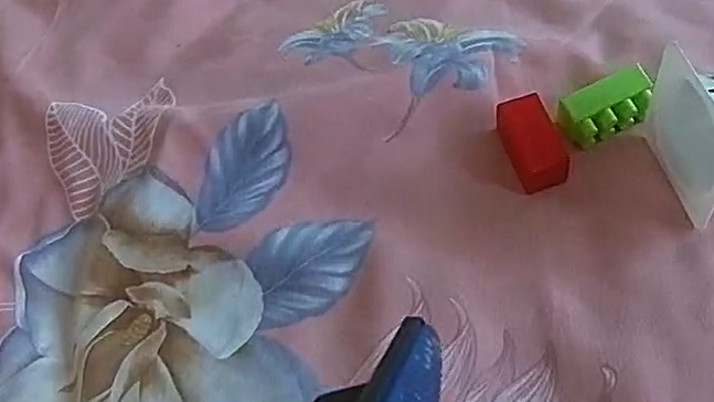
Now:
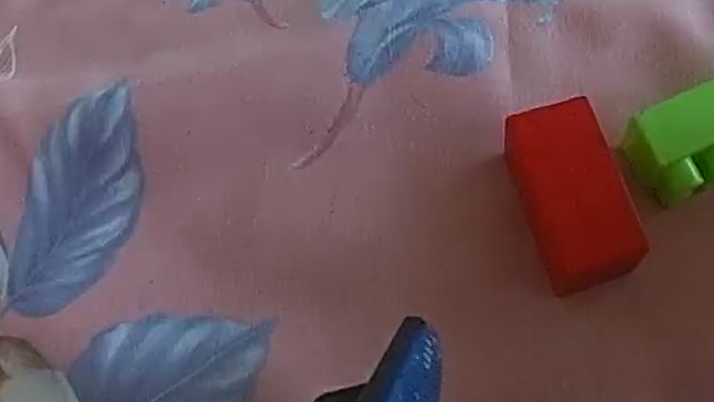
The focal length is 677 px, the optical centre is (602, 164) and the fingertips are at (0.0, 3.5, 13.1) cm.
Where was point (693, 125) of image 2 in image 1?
[591, 101]
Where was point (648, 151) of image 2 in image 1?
[569, 117]
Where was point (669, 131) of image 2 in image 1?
[578, 105]
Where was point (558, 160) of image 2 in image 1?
[523, 124]
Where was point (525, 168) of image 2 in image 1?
[507, 130]
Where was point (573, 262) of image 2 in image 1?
[534, 175]
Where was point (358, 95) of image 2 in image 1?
[417, 102]
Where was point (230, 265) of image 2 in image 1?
[348, 193]
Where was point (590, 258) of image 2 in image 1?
[543, 173]
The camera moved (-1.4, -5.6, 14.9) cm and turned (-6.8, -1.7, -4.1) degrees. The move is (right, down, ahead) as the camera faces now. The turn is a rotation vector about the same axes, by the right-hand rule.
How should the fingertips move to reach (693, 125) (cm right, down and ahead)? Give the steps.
In image 1: (591, 101)
Lens distortion: small
Without the rotation = (591, 101) rotated by (6.8, 1.7, 4.1) degrees = (619, 19)
Disparity in y = 19 - 125 = -106 px
Pixels from centre = 19 - 164 = -145 px
Depth = (focal length × move down - pixels from centre × move ahead) / disparity = (677 × (-5.6) - (-145) × 14.9) / (-106) = (-3791.2 - (-2160.5)) / (-106) = -1630.7 / (-106) = 15.4 cm
Right of the camera = (x - centre x) × depth / focal length = (693 - 602) × 15.4 / 677 = 2.1 cm
Down from the camera = (y - centre y) × depth / focal length = (125 - 164) × 15.4 / 677 = -0.9 cm
Offset = (right, down, depth) - fingertips = (2.1, -0.9, 15.4) - (0.0, 3.5, 13.1) = (2.1, -4.4, 2.3) cm
Would closing now pinch that exact spot? no
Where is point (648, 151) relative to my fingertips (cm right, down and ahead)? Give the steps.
In image 1: (569, 117)
Lens distortion: small
Without the rotation = (569, 117) rotated by (6.8, 1.7, 4.1) degrees = (595, 34)
Disparity in y = 34 - 151 = -117 px
Pixels from centre = 34 - 164 = -130 px
Depth = (focal length × move down - pixels from centre × move ahead) / disparity = (677 × (-5.6) - (-130) × 14.9) / (-117) = (-3791.2 - (-1937)) / (-117) = -1854.2 / (-117) = 15.8 cm
Right of the camera = (x - centre x) × depth / focal length = (648 - 602) × 15.8 / 677 = 1.1 cm
Down from the camera = (y - centre y) × depth / focal length = (151 - 164) × 15.8 / 677 = -0.3 cm
Offset = (right, down, depth) - fingertips = (1.1, -0.3, 15.8) - (0.0, 3.5, 13.1) = (1.1, -3.8, 2.7) cm
Would closing now pinch that exact spot? no
